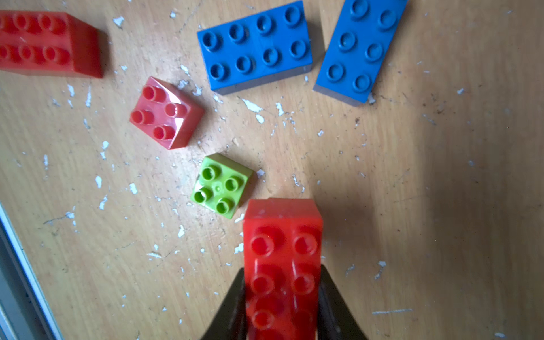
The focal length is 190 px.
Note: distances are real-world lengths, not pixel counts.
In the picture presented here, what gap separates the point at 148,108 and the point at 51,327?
0.233 m

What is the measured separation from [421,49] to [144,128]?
18.5 cm

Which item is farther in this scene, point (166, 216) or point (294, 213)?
point (166, 216)

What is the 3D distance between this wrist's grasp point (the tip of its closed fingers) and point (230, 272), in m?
0.081

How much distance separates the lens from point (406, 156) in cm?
13.4

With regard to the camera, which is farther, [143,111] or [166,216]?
[166,216]

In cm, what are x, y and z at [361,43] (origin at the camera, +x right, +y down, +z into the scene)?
(4.8, -6.5, 10.6)

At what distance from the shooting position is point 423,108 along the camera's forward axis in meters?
0.127

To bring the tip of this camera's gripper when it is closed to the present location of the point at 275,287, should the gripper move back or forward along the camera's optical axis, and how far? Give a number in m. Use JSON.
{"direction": "back", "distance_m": 0.022}

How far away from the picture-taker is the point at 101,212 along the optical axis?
0.522 ft

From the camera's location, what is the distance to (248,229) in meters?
0.071

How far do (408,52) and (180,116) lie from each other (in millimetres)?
150

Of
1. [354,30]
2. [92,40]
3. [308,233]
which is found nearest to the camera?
[308,233]

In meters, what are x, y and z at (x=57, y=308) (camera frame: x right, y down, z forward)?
(-0.206, 0.123, 0.180)

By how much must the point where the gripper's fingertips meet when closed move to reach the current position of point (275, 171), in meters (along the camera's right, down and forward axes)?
(0.000, -0.049, 0.047)

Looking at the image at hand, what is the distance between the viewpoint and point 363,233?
146 mm

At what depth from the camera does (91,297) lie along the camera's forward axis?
175mm

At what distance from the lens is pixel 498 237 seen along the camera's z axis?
0.455 ft

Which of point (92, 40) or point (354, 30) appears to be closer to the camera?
point (354, 30)

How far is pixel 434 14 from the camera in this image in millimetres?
118

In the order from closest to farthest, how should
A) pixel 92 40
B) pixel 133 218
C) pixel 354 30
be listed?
pixel 354 30
pixel 92 40
pixel 133 218

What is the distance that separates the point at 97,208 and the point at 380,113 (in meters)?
0.231

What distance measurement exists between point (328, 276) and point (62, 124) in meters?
0.213

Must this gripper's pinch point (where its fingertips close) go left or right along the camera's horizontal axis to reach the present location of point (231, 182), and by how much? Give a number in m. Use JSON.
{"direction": "left", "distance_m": 0.029}

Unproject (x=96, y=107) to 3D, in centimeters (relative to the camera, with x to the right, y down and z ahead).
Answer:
(-13.6, -4.3, 14.4)

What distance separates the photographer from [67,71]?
124mm

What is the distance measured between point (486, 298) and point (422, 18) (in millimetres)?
197
